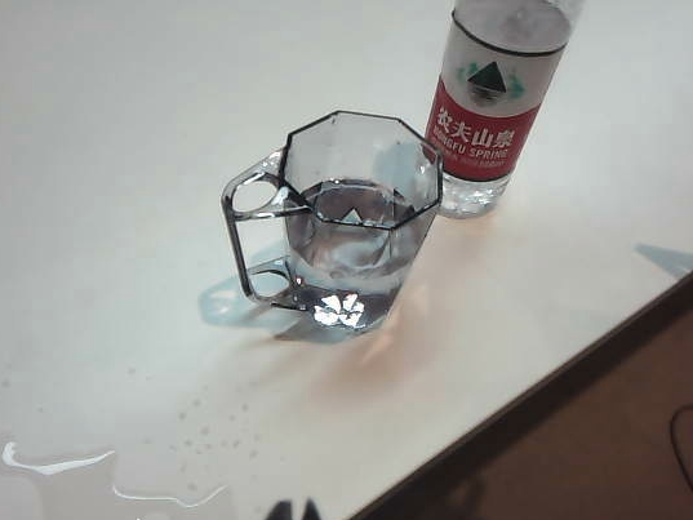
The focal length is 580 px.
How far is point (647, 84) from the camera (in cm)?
52.6
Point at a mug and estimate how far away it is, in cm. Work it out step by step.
Position in the image: (355, 178)
Opposite edges: (279, 306), (372, 115)
Apparent size = √((372 − 279)² + (306 − 115)²) = 212 px
True size ≈ 11.7 cm
Distance = focal length × true size ÷ apparent size = 580 × 11.7 ÷ 212 = 32.0 cm
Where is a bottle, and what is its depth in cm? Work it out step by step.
Position in the image: (512, 25)
Opposite edges: (441, 79), (540, 103)
Apparent size = √((540 − 441)² + (103 − 79)²) = 102 px
True size ≈ 5.9 cm
Distance = focal length × true size ÷ apparent size = 580 × 5.9 ÷ 102 = 33.5 cm
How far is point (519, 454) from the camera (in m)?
0.958
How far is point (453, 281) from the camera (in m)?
0.377
